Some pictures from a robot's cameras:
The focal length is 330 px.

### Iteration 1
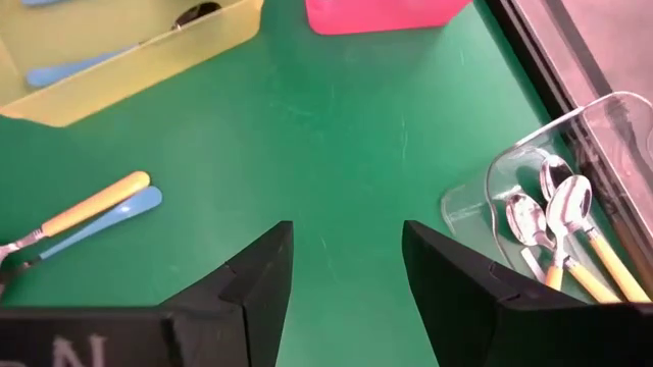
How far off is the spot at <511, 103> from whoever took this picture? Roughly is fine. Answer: 37 centimeters
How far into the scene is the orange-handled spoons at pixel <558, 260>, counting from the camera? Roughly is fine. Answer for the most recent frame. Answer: 33 centimeters
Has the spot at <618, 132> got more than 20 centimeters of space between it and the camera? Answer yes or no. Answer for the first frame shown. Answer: Yes

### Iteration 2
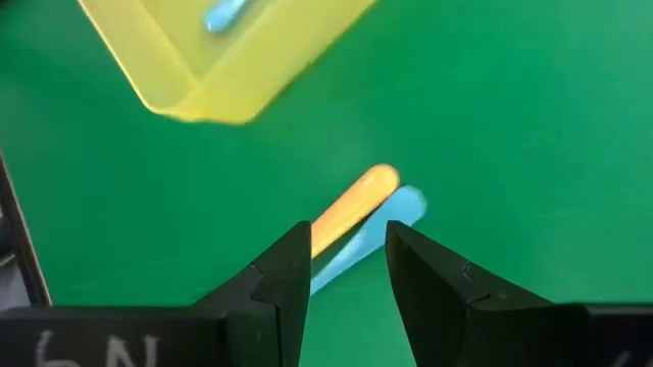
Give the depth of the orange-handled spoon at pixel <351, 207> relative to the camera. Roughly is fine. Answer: 19 centimeters
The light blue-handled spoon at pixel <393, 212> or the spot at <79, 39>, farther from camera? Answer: The spot at <79, 39>
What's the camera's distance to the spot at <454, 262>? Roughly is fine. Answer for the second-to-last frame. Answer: 8 centimeters
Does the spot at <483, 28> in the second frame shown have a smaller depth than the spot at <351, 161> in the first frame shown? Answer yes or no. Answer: Yes

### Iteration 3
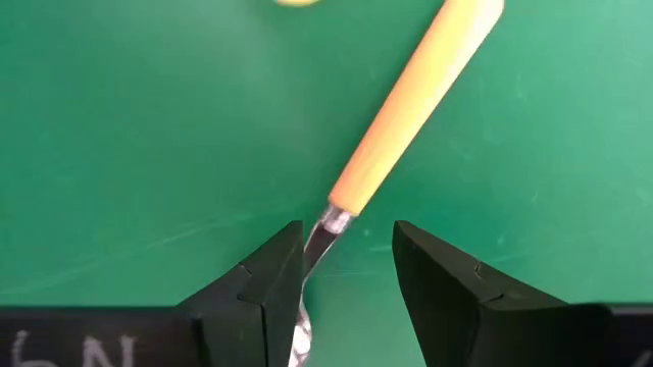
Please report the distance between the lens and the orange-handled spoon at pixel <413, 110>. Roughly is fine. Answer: 12 centimeters
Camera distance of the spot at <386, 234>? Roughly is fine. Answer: 12 centimeters
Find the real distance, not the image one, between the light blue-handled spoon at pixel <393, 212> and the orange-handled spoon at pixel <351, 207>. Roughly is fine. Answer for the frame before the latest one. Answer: 2 centimeters

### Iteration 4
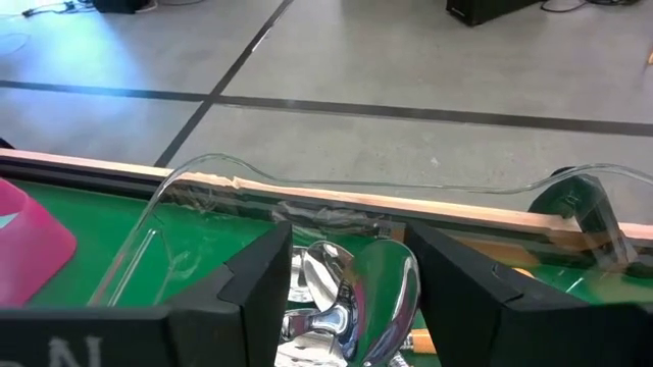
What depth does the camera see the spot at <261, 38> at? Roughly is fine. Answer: 226 centimeters
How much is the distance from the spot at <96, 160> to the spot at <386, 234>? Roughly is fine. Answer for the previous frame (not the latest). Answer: 12 centimeters
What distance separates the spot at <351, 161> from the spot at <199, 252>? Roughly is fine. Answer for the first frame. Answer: 17 centimeters
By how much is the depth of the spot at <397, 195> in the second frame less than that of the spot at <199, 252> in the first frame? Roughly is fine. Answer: 13 centimeters
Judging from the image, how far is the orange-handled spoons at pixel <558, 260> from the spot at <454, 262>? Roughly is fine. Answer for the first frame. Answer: 33 centimeters
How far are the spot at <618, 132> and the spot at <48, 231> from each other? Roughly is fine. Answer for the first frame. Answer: 60 centimeters
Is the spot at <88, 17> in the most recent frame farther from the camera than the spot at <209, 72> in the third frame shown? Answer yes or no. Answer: Yes
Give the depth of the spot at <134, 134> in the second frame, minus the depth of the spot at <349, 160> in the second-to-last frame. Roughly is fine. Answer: 13 centimeters
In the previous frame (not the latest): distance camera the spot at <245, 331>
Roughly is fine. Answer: 5 centimeters
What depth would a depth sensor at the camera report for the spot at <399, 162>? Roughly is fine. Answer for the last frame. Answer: 138 centimeters
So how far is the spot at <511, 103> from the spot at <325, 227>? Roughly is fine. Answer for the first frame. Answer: 25 centimeters
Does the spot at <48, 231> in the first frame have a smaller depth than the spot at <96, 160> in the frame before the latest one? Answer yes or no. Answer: No
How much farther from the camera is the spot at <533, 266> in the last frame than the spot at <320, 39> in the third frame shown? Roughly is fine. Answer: 10 centimeters
